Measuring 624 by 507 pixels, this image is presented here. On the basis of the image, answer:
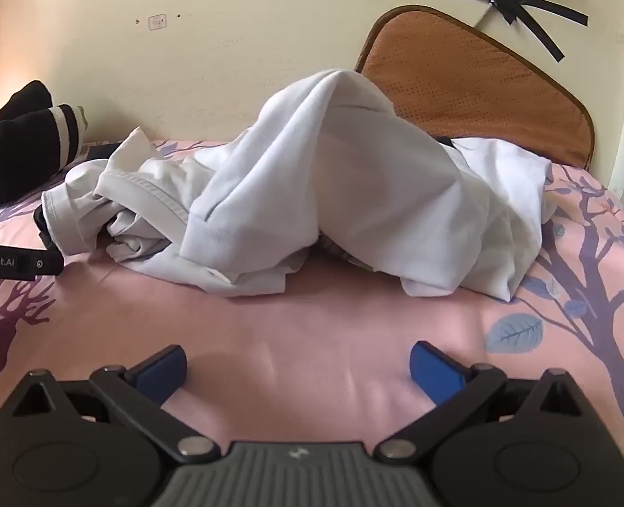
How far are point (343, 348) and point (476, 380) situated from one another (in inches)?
3.26

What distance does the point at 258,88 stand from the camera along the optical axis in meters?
0.531

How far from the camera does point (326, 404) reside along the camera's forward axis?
132 millimetres

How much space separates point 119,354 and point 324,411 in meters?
0.102

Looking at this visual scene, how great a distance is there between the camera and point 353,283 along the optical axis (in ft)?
0.638

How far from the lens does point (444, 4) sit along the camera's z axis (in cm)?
40.0

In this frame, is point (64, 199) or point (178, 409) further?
point (64, 199)

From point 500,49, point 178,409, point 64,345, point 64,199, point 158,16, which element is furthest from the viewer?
point 158,16

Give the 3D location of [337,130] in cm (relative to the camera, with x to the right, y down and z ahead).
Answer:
(1.3, -5.9, 15.8)

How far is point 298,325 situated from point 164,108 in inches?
22.77

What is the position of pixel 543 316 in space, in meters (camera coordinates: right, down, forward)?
(0.141, 0.036, 0.172)

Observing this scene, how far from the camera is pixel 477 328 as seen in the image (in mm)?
166

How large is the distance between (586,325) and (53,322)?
0.331 metres

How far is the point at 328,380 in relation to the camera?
0.465ft

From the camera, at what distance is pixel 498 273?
0.614 ft

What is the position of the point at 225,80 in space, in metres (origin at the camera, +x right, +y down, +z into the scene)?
(-0.145, -0.302, 0.529)

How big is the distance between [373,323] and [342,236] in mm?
48

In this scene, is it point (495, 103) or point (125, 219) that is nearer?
point (125, 219)

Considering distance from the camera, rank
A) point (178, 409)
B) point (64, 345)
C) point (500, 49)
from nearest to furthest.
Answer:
point (178, 409) → point (64, 345) → point (500, 49)

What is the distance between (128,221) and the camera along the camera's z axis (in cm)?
19.5

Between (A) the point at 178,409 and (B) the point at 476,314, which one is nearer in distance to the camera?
(A) the point at 178,409

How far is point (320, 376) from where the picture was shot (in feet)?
0.471

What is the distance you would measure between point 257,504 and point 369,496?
1.7cm
